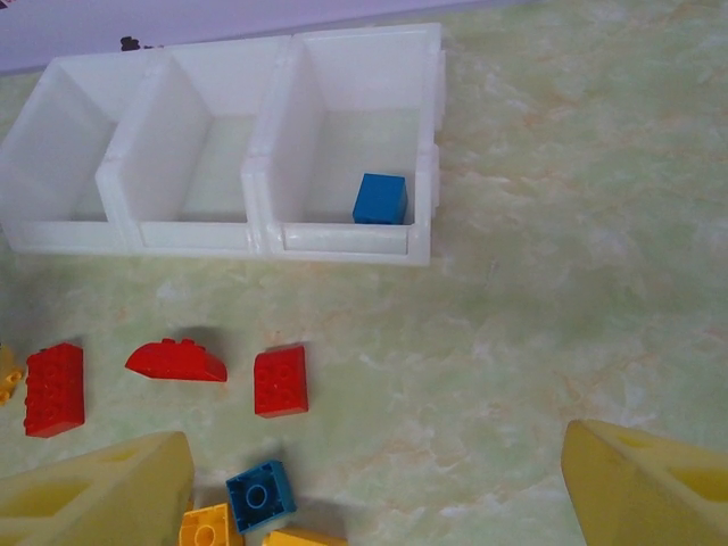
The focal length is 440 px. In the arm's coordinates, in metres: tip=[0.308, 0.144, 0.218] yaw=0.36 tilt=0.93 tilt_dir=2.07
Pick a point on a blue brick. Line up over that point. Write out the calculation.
Blue brick: pixel (261, 495)
Spot straight below the gripper: (440, 485)
Gap right in the image ≈ -0.112 m
Gap up in the image ≈ -0.004 m
Image right, in the arm's axes = (cos(yaw), sin(yaw)) = (cos(0.36), sin(0.36)) = (0.936, 0.352)
Image up, in the arm's axes = (-sin(yaw), cos(yaw)) = (-0.352, 0.936)
Move = gap right · image right + gap up · image up = -0.112 · (0.936, 0.352) + (-0.004) · (-0.352, 0.936) = (-0.103, -0.043) m
Target = tip + move = (0.308, 0.144) + (-0.103, -0.043) = (0.205, 0.101) m
Distance to move = √((-0.103)² + (-0.043)²) = 0.112 m
Lined up before the move (within 0.02 m)? 0.112 ≥ 0.02, so no
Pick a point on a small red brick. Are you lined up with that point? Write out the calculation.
Small red brick: pixel (280, 379)
Spot straight below the gripper: (440, 485)
Gap right in the image ≈ -0.100 m
Gap up in the image ≈ 0.066 m
Image right, in the arm's axes = (cos(yaw), sin(yaw)) = (cos(0.36), sin(0.36)) = (0.936, 0.352)
Image up, in the arm's axes = (-sin(yaw), cos(yaw)) = (-0.352, 0.936)
Move = gap right · image right + gap up · image up = -0.100 · (0.936, 0.352) + 0.066 · (-0.352, 0.936) = (-0.117, 0.027) m
Target = tip + move = (0.308, 0.144) + (-0.117, 0.027) = (0.191, 0.171) m
Distance to move = √((-0.117)² + 0.027²) = 0.120 m
Lined up (within 0.02 m)? 0.120 ≥ 0.02, so no
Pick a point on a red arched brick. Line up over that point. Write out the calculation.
Red arched brick: pixel (175, 362)
Spot straight below the gripper: (440, 485)
Gap right in the image ≈ -0.173 m
Gap up in the image ≈ 0.080 m
Image right, in the arm's axes = (cos(yaw), sin(yaw)) = (cos(0.36), sin(0.36)) = (0.936, 0.352)
Image up, in the arm's axes = (-sin(yaw), cos(yaw)) = (-0.352, 0.936)
Move = gap right · image right + gap up · image up = -0.173 · (0.936, 0.352) + 0.080 · (-0.352, 0.936) = (-0.190, 0.014) m
Target = tip + move = (0.308, 0.144) + (-0.190, 0.014) = (0.118, 0.158) m
Distance to move = √((-0.190)² + 0.014²) = 0.191 m
Lined up before the move (within 0.02 m)? 0.191 ≥ 0.02, so no
